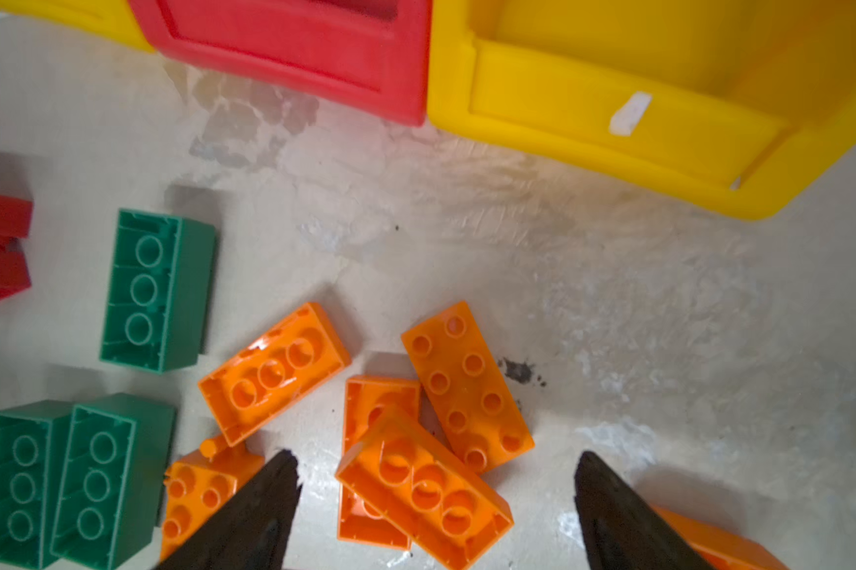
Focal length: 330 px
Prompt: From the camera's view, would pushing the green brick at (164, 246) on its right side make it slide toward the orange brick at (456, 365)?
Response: No

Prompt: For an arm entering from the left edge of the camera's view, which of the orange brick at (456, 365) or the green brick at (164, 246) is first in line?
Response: The green brick

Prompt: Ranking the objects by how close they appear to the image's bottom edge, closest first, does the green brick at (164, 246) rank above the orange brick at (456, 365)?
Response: No

